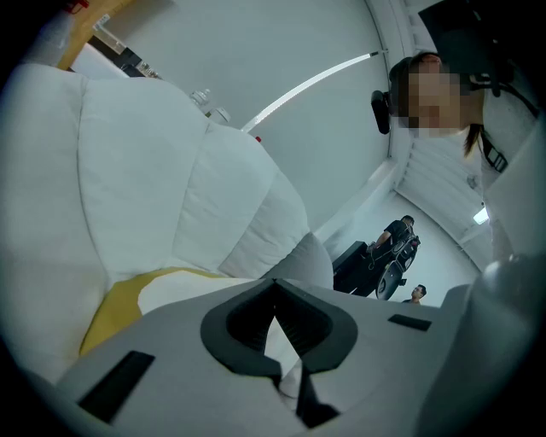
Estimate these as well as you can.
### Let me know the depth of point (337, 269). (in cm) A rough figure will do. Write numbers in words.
Two hundred twenty-four centimetres.

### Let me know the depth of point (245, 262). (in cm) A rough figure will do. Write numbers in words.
Thirty-seven centimetres.

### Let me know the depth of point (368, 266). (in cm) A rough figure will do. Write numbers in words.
One hundred sixty-seven centimetres.

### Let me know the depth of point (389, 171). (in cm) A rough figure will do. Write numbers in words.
Two hundred ten centimetres.

